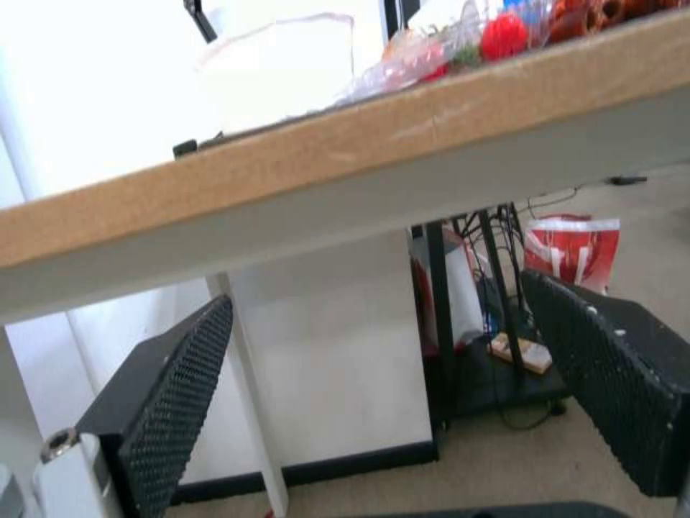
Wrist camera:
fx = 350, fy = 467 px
Operator: Depth-wise, the spot at [512, 439] or the spot at [316, 79]: which comes first?
[1] the spot at [316, 79] [2] the spot at [512, 439]
Robot: [1]
Operator: Find the difference in distance from the camera, the spot at [490, 385] versus the spot at [642, 446].
[1] 100.0 centimetres [2] 215.2 centimetres
Robot: [1]
Operator: depth from camera for the spot at [178, 60]
[1] 167.0 centimetres [2] 16.2 centimetres [3] 35.3 centimetres [4] 76.8 centimetres
Robot: [4]
Operator: Guess how far the spot at [402, 239] is from the lens.
[1] 49.2 centimetres [2] 85.4 centimetres [3] 257.8 centimetres [4] 148.4 centimetres
Robot: [2]
